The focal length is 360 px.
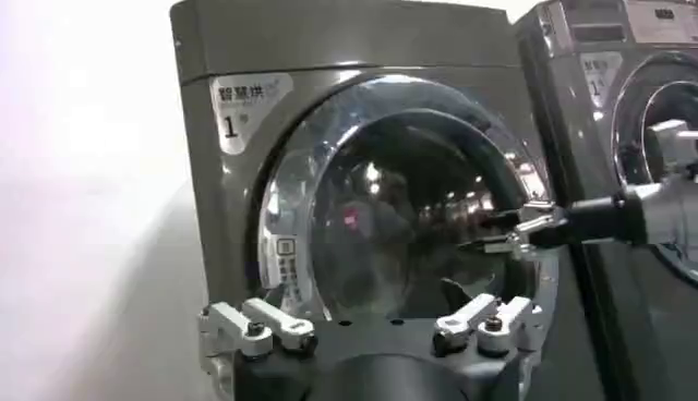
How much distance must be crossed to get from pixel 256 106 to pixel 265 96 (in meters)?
0.021

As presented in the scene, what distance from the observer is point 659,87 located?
0.822m

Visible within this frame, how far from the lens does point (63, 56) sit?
4.136ft

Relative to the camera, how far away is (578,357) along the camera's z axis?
25.38 inches

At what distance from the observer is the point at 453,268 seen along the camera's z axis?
2.045ft

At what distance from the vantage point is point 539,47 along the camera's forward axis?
798 mm

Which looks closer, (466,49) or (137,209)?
(466,49)

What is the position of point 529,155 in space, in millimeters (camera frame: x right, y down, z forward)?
(333, -83, 653)

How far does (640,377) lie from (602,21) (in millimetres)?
758

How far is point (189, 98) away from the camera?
54.9cm

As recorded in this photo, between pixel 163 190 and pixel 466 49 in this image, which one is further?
pixel 163 190

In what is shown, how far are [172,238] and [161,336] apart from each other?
336 millimetres

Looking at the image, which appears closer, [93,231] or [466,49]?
[466,49]

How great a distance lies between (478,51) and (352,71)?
0.918ft

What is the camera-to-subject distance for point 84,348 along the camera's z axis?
3.744 feet

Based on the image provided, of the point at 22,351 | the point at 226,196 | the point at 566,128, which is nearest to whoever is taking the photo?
the point at 226,196

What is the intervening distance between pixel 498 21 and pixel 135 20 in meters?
1.323

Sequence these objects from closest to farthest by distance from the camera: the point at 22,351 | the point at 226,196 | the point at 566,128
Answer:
1. the point at 226,196
2. the point at 566,128
3. the point at 22,351

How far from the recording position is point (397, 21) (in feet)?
2.120

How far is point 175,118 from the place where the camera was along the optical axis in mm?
1361

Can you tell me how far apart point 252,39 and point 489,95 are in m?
0.442

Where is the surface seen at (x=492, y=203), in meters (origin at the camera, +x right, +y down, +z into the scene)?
(0.261, 0.004, 0.642)

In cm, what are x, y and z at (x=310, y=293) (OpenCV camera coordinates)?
(-5.1, 12.9, 50.0)
